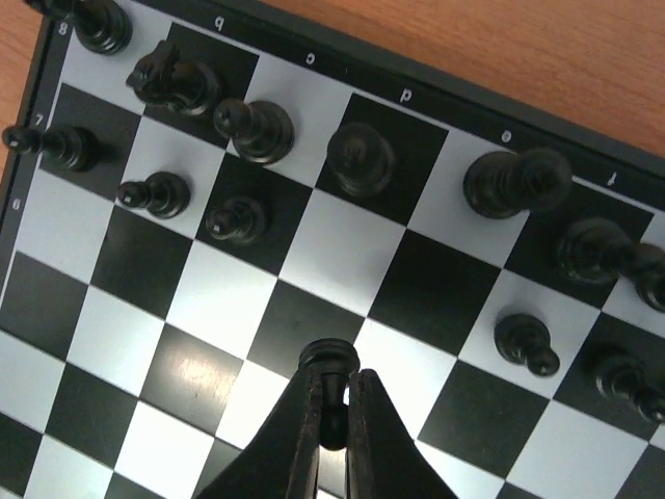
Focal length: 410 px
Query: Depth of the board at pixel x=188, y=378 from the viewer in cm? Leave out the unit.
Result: 14.4
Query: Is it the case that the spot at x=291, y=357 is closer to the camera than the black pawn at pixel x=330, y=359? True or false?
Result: false
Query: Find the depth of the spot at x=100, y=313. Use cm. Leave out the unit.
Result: 14.6
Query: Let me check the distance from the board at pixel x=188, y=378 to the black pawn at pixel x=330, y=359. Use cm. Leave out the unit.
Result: 7.1
